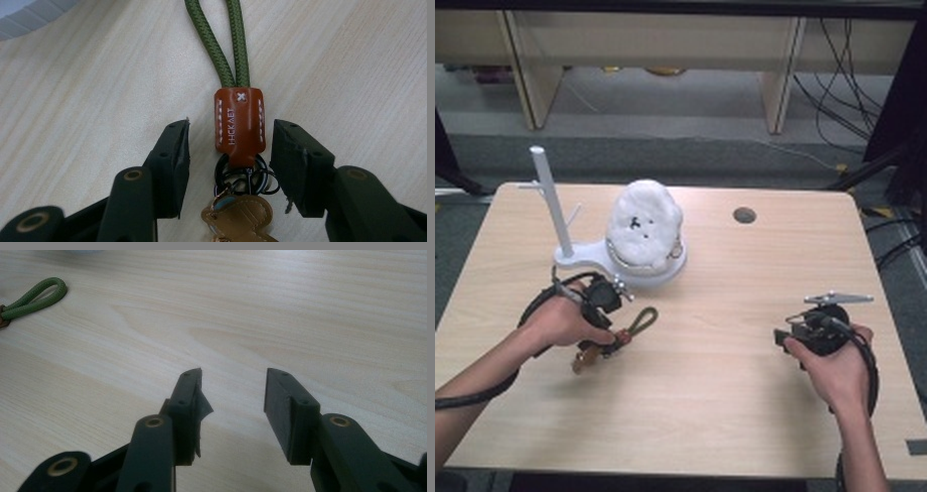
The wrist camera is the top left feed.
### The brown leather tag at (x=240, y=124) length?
39 millimetres

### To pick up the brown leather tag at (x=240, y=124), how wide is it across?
24 millimetres

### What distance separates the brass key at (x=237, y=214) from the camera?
104 millimetres

